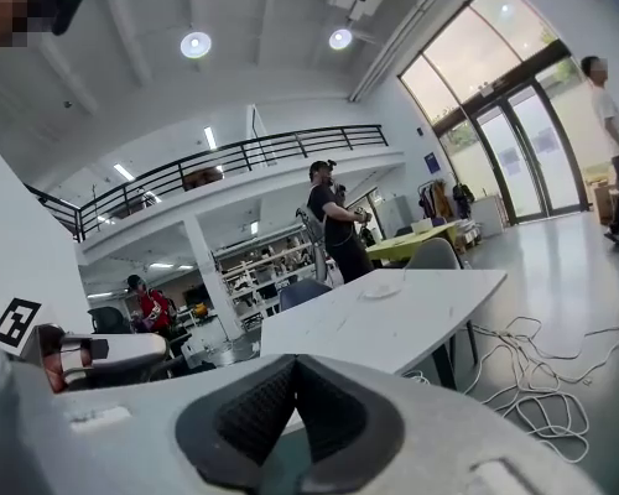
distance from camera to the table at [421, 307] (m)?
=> 0.43
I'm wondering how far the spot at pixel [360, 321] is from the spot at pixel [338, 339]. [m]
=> 0.09
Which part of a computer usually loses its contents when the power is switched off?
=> The RAM
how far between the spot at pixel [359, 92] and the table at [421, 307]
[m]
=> 5.94
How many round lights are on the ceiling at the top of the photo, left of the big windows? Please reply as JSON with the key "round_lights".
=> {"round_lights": 2}
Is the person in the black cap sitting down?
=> No, they're standing.
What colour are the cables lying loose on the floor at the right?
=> White
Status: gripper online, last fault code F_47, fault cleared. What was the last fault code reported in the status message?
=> F_47
